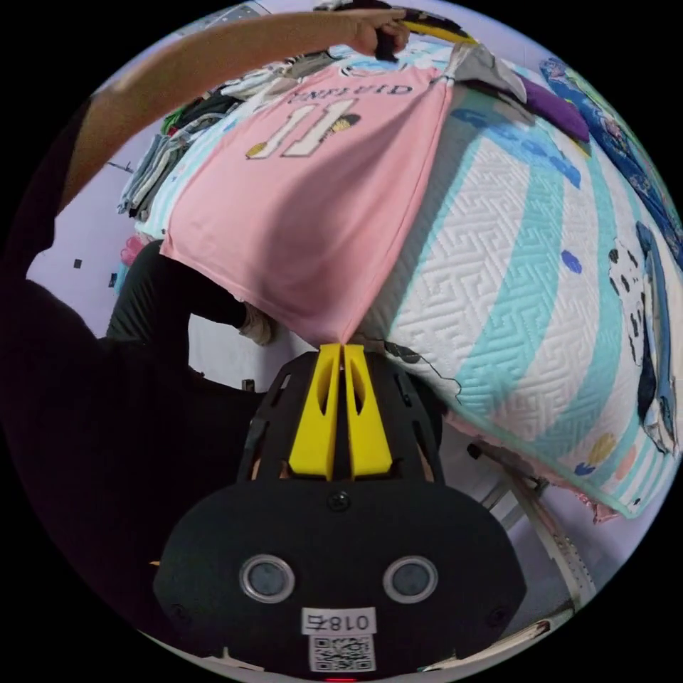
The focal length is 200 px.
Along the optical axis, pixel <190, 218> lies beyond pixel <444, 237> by twelve centimetres.
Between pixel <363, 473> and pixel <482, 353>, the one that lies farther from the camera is pixel <482, 353>.
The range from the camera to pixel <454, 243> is fourteen centimetres.
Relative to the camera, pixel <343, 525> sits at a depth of four centimetres.
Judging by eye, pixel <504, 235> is thirteen centimetres from the camera.
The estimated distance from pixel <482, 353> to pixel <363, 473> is fourteen centimetres.
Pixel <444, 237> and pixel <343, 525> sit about nineteen centimetres from each other.
